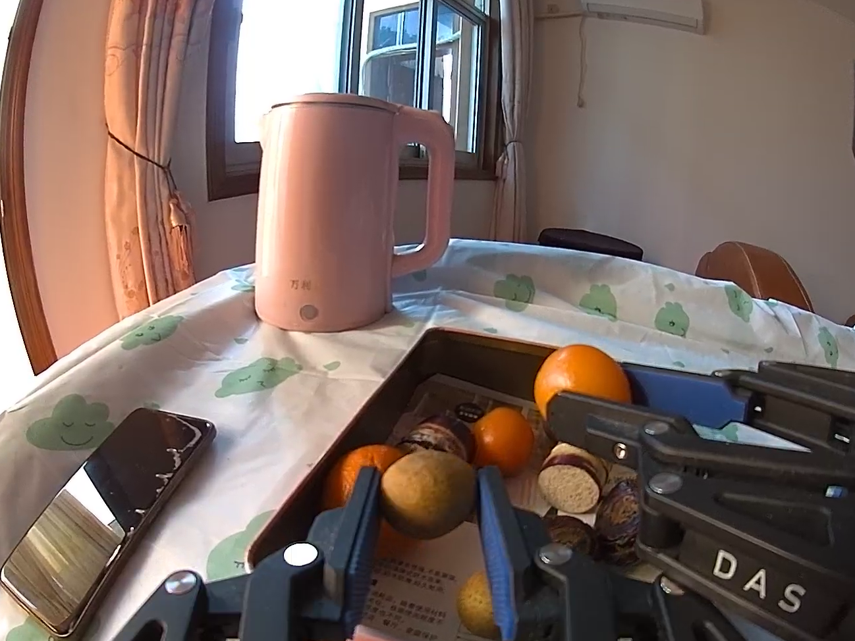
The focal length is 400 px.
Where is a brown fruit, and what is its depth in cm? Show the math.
Location: (430, 489)
Edges: (381, 494), (475, 494)
Size in pixels = 475 - 381 = 94 px
Real size: about 2.6 cm
Depth = focal length * real size / size in pixels = 400 * 2.6 / 94 = 11.1 cm
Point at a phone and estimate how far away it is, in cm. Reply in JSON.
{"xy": [93, 507], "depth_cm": 14.6}
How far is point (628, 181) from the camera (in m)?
2.048
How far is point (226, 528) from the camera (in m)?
0.160
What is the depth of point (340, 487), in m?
0.142
